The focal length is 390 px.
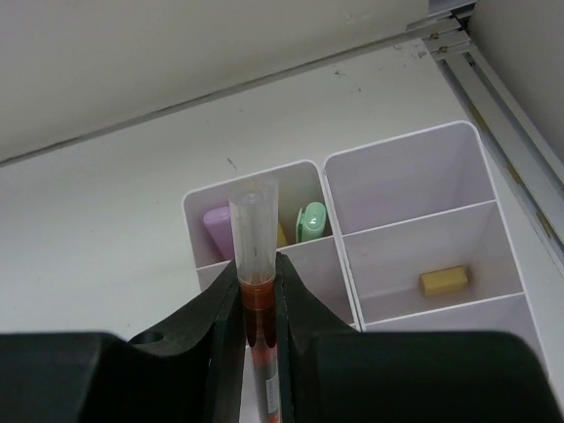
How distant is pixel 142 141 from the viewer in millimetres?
510

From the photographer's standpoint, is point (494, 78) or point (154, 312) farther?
point (494, 78)

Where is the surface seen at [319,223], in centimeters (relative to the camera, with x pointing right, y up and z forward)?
(2.3, -0.8, 24.3)

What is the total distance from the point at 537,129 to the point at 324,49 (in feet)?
0.89

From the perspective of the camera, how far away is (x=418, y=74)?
45.1cm

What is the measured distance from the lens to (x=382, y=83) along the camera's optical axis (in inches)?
17.96

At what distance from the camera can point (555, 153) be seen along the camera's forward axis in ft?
1.27

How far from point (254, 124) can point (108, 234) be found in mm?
215

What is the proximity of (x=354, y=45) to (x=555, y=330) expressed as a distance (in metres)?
0.40

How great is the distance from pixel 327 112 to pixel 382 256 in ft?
0.78

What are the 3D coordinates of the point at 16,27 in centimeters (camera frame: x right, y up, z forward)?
(-30.3, 21.0, 43.1)

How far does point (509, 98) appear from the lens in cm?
42.2

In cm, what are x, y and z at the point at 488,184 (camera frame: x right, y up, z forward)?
(12.3, 1.6, 23.0)

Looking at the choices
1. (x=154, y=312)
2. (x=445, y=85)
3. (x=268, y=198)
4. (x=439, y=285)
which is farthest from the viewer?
(x=445, y=85)

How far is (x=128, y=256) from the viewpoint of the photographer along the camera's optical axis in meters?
0.41

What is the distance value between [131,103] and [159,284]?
289mm

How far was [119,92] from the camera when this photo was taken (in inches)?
20.58

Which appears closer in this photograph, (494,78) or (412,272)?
(412,272)

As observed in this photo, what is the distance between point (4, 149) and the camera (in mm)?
574

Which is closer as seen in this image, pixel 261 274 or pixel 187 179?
pixel 261 274

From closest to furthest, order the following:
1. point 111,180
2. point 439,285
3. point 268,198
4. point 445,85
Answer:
point 268,198 → point 439,285 → point 445,85 → point 111,180

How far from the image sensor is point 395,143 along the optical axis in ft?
0.80

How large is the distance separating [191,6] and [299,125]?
0.605 feet
